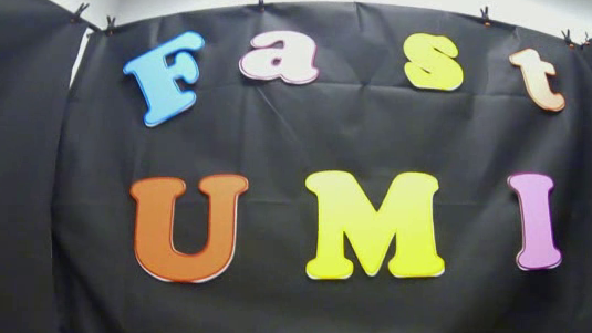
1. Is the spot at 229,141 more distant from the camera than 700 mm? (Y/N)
Y
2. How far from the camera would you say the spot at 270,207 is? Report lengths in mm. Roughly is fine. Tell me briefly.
Somewhere near 827 mm.
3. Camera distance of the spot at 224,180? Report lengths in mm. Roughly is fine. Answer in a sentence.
It's roughly 858 mm from the lens.
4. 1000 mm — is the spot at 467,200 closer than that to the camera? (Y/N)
Y
